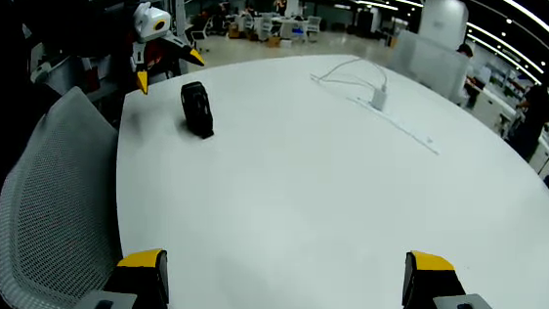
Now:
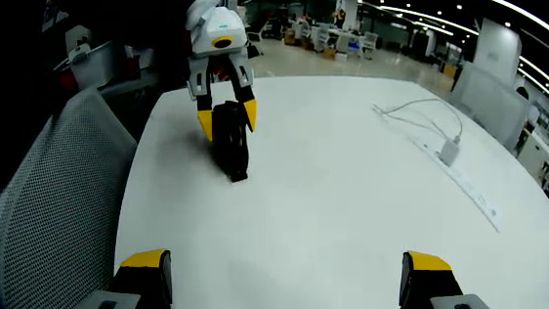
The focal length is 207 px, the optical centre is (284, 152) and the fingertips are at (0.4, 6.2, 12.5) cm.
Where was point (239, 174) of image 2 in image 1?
[207, 135]
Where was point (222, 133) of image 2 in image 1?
[191, 104]
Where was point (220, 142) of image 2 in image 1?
[190, 114]
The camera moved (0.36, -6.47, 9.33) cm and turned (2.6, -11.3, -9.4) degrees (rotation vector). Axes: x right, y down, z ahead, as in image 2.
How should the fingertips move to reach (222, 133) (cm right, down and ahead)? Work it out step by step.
In image 1: (191, 104)
Lens distortion: too large to triangulate
Estimated depth ~ 27.2 cm
Right of the camera ~ -8.5 cm
Down from the camera ~ -2.6 cm
From the fingertips = (right, down, depth) - fingertips = (-8.5, -2.6, 27.2) - (0.4, 6.2, 12.5) = (-8.9, -8.8, 14.7) cm
Is that point where the fingertips would close? no
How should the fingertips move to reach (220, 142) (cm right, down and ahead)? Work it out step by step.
In image 1: (190, 114)
Lens distortion: too large to triangulate
Estimated depth ~ 27.7 cm
Right of the camera ~ -9.0 cm
Down from the camera ~ -1.4 cm
From the fingertips = (right, down, depth) - fingertips = (-9.0, -1.4, 27.7) - (0.4, 6.2, 12.5) = (-9.4, -7.6, 15.2) cm
Is that point where the fingertips would close? no
